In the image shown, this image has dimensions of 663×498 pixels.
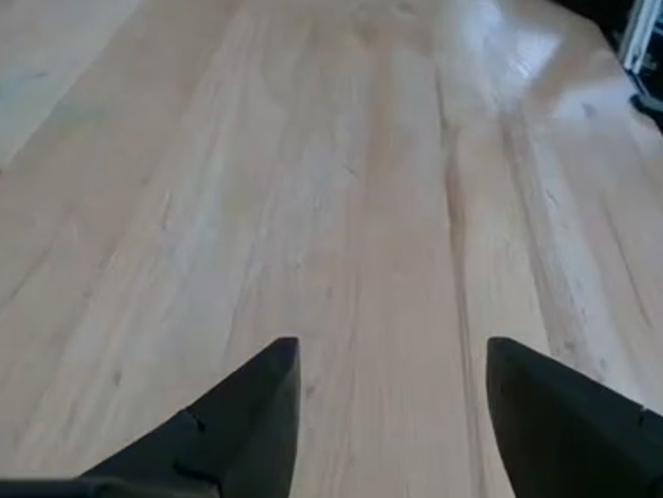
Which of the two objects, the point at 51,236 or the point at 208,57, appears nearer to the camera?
the point at 51,236

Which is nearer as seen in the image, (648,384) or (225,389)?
(225,389)

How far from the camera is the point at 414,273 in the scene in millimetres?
256

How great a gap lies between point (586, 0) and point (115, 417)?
70.7 cm

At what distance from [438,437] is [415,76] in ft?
0.85

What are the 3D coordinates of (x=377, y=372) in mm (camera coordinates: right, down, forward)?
(17, 46, 212)

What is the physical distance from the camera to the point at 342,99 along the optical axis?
330 millimetres

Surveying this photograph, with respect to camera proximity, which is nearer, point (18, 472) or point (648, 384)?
point (18, 472)

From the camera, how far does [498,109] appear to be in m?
0.40

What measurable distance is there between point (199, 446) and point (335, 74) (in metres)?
0.31

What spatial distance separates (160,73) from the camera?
0.28 metres

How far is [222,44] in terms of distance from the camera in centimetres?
32.0

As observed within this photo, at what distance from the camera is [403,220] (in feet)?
0.91

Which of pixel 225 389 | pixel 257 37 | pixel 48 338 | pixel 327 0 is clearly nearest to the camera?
pixel 225 389

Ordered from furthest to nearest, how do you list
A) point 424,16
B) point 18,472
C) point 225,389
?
point 424,16 > point 18,472 > point 225,389

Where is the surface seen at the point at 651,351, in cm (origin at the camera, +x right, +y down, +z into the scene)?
(16.3, 5.2, 28.5)

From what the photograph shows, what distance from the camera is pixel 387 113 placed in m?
0.34

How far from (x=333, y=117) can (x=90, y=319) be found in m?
0.18

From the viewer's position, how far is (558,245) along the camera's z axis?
1.034 ft

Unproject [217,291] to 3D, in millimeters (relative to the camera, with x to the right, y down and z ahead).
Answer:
(-42, 15, 209)

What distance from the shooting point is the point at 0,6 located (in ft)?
0.88

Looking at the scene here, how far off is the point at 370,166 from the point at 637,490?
247 millimetres

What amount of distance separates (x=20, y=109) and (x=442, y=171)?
20.8 centimetres
